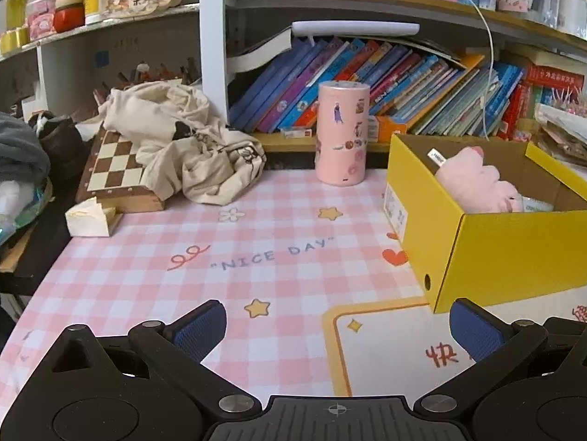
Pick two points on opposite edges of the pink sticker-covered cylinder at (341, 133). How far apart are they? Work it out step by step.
Physical size ≈ 8.1 cm
Opposite edges: (316, 132), (367, 134)
Size in the image = √((367 − 316)² + (134 − 132)²) = 51 px
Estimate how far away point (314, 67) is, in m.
0.614
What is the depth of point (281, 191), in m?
0.543
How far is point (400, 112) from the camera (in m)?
0.684
